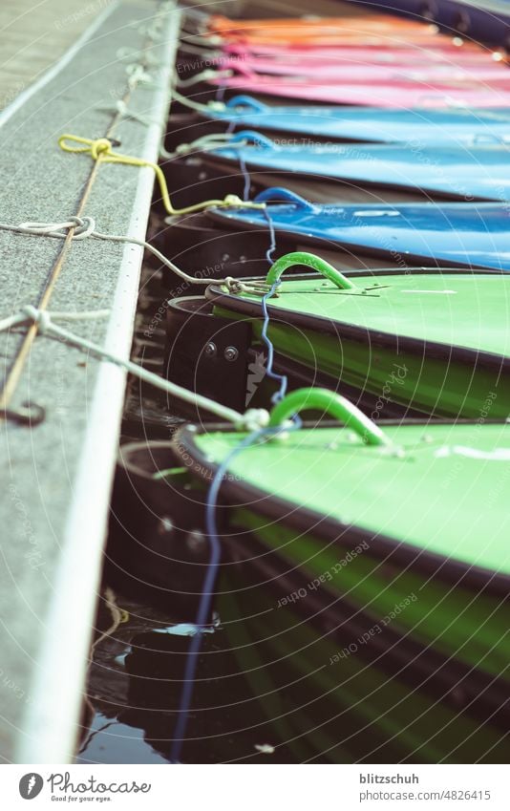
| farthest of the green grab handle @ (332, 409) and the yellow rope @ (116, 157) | The yellow rope. |
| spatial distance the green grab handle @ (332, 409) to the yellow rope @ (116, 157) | 5.3 feet. |
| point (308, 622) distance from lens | 8.3 feet. |
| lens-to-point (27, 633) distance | 6.9 feet. |
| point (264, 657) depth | 8.7 feet. |
